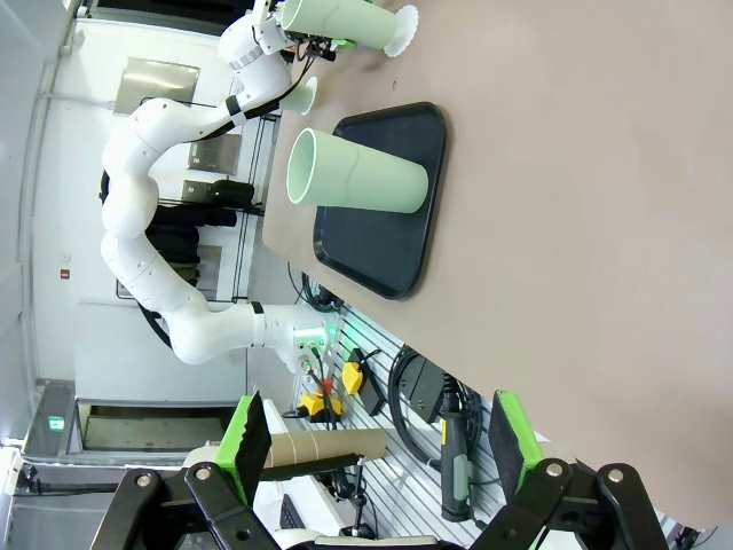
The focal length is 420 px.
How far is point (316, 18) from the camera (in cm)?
53.0
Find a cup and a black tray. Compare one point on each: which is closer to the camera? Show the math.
Cup: at (332, 171), depth ≈ 43.0 cm
Black tray: at (372, 246), depth ≈ 61.9 cm
Depths: 43.0 < 61.9
Closer to the camera: cup
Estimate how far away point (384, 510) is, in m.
0.793
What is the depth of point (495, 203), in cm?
41.1
